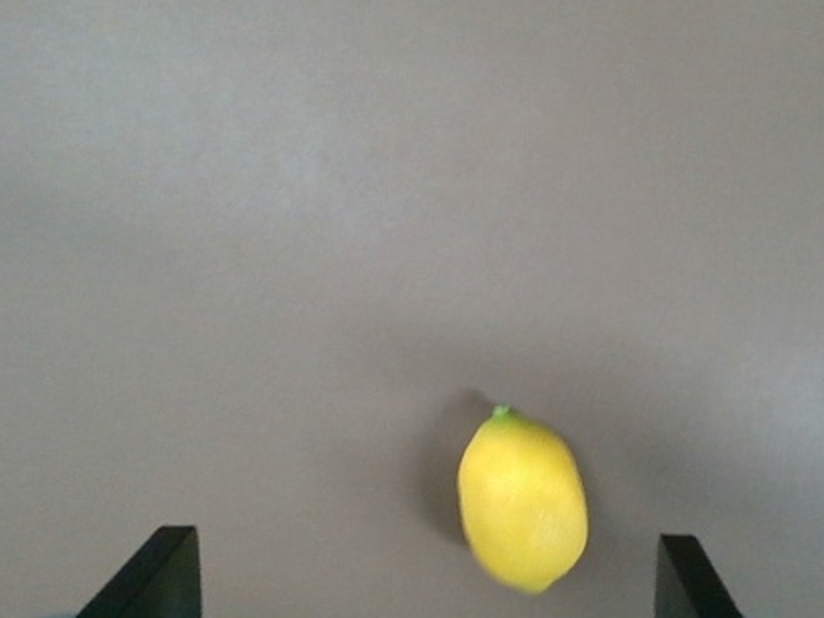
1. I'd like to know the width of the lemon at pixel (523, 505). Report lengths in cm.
I'd say 6.2 cm.
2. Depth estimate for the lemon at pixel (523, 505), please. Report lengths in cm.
Around 37.2 cm.
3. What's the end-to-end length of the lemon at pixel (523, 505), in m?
0.093 m.
